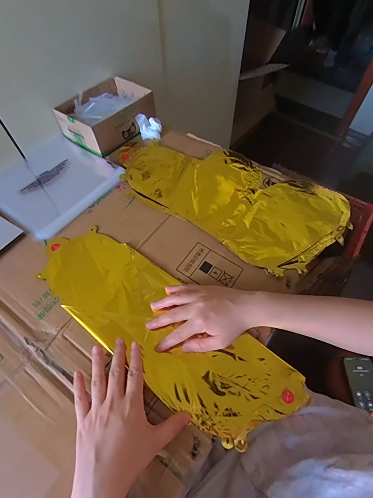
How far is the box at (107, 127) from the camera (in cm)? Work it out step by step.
Opposite edges: (65, 137), (151, 90)
Physical span ≈ 22.6 cm
Apparent span = √((151 - 65)² + (137 - 90)²) = 98 px
Focal length ≈ 260 px
Depth = focal length × physical span / apparent span = 260 × 22.6 / 98 = 60.0 cm
